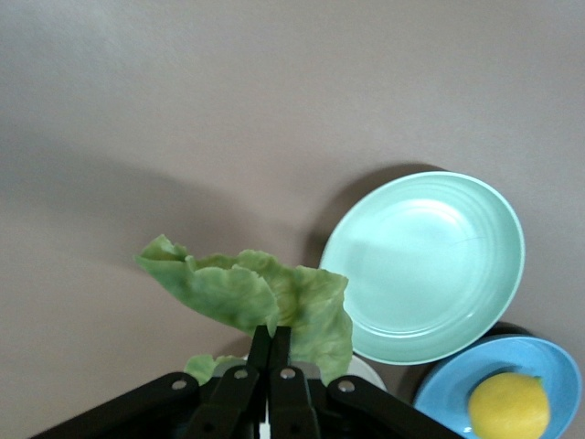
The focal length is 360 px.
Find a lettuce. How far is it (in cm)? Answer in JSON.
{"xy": [247, 290], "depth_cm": 15.4}
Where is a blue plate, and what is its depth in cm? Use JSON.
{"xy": [443, 393], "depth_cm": 40.3}
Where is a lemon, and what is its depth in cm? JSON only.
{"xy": [508, 407], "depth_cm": 36.4}
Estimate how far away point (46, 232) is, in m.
0.305
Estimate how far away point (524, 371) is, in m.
0.401
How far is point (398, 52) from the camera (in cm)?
28.9
